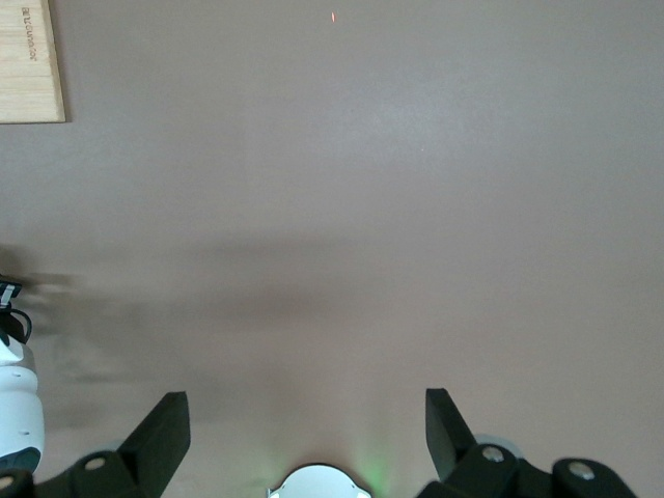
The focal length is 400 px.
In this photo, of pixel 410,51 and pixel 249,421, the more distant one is pixel 249,421.
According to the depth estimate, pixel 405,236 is 63.3 cm from the camera.
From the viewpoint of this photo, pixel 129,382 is 69.5 cm away.
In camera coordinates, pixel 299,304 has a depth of 65.9 cm.
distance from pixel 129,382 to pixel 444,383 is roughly 54.5 cm
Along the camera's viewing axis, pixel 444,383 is 67.8 cm out.
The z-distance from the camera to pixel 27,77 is 59.4 cm.
